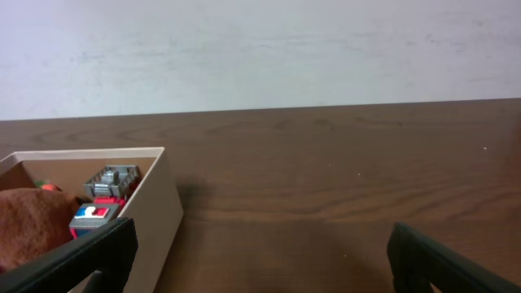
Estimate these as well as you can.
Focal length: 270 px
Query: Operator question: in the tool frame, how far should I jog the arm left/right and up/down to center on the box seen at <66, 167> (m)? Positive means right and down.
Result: -0.223, 0.077
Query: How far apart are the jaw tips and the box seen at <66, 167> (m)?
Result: 0.304
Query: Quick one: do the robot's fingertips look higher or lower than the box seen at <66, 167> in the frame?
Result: lower
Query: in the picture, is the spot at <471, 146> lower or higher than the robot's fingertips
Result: higher
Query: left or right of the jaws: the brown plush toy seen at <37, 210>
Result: left
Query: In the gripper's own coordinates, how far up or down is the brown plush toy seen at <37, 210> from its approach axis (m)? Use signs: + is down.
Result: 0.087
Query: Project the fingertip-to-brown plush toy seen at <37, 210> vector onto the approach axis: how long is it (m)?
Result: 0.126
